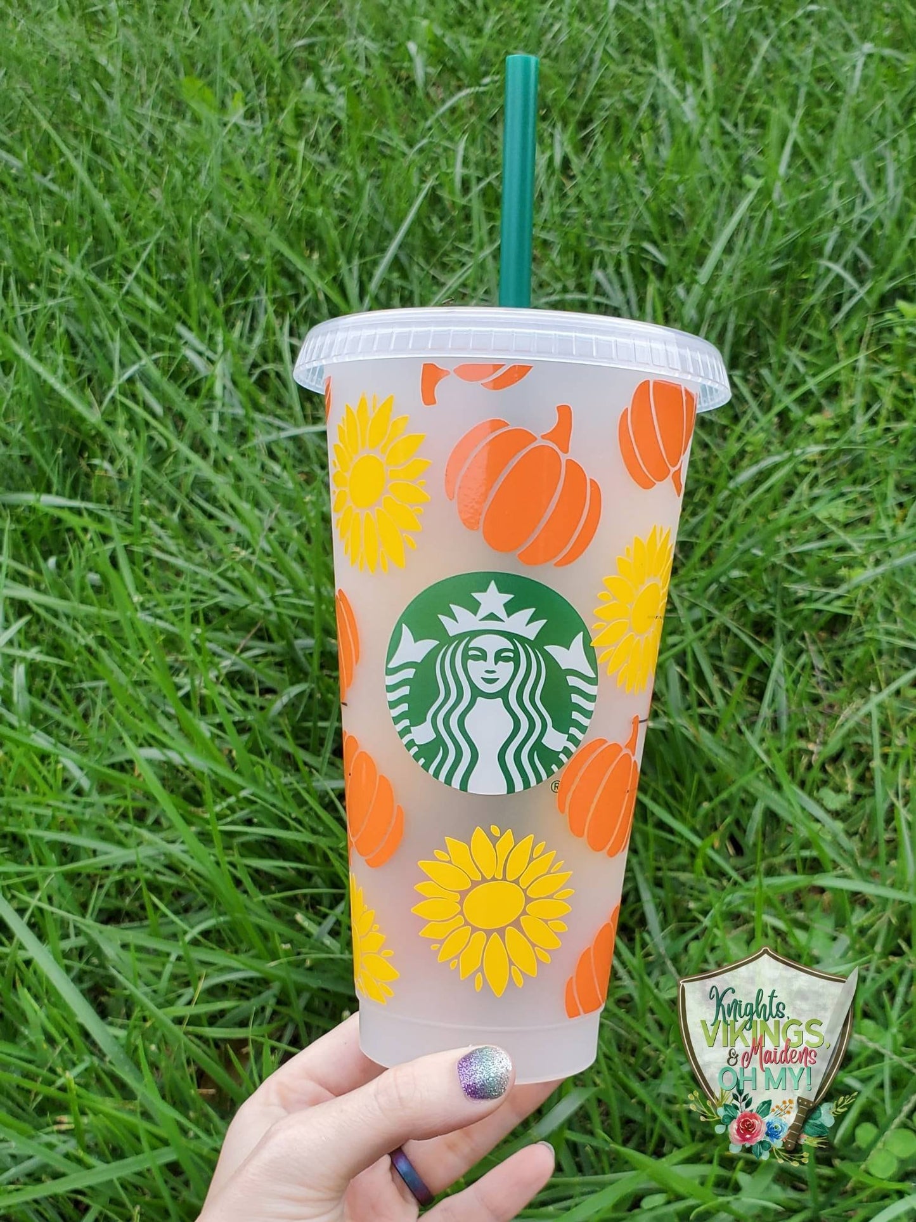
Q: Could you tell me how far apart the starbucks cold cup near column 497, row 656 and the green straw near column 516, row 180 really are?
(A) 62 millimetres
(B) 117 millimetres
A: B
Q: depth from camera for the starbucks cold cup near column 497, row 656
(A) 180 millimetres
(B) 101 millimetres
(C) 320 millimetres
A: C
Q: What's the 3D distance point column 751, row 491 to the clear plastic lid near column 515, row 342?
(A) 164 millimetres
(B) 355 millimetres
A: A
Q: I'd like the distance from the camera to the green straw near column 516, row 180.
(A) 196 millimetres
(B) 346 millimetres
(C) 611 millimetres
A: B
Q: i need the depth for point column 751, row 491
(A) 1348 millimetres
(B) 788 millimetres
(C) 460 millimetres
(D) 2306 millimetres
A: C
